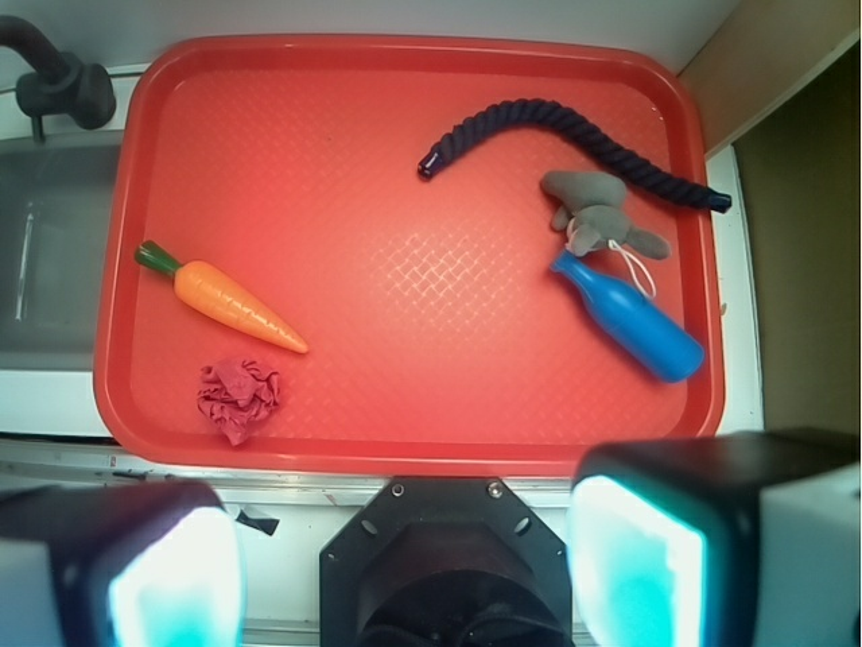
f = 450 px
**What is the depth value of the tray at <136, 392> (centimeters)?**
It's about 29.1 centimeters away.

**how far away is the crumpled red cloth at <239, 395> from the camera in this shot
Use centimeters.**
It's about 26.9 centimeters away.

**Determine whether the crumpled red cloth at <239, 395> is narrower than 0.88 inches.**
no

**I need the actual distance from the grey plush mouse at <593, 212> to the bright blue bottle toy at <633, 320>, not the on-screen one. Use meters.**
Just about 0.072 meters.

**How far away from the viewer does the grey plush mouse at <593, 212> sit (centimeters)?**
It's 27.3 centimeters away.

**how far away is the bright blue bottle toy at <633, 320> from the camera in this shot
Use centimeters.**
27.4 centimeters, roughly.

